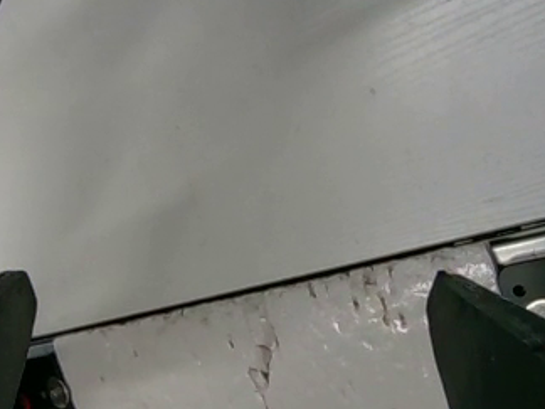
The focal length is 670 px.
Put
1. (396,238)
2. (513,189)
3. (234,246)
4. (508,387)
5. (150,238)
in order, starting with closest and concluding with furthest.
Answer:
(508,387), (513,189), (396,238), (234,246), (150,238)

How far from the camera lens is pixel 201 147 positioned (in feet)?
1.476

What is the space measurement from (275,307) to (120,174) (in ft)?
0.515

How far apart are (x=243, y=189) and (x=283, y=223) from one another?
36 mm

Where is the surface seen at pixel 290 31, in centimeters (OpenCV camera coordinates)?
(1.0, -10.3, 39.4)

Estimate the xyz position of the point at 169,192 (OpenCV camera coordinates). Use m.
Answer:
(-0.075, -0.009, 0.475)

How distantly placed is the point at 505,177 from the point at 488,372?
0.249m

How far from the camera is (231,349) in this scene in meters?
0.477

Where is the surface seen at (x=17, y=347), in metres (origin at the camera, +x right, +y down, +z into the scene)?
(-0.054, 0.031, 0.138)

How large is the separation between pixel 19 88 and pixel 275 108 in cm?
25.3

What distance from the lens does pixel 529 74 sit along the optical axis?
1.084 ft

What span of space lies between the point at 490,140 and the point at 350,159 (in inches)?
3.15

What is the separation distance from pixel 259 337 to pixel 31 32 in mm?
300

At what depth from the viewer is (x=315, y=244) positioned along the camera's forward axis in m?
0.419

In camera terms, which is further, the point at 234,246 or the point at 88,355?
the point at 88,355

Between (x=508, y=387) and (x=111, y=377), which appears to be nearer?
(x=508, y=387)

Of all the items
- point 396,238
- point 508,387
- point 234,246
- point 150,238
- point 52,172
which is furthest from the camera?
point 52,172

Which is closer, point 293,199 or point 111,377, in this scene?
point 293,199

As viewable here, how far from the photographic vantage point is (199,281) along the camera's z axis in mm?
480

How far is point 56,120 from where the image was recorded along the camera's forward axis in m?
0.524

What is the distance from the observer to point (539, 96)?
0.330m

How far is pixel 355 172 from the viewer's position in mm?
393

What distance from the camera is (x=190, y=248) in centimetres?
47.6
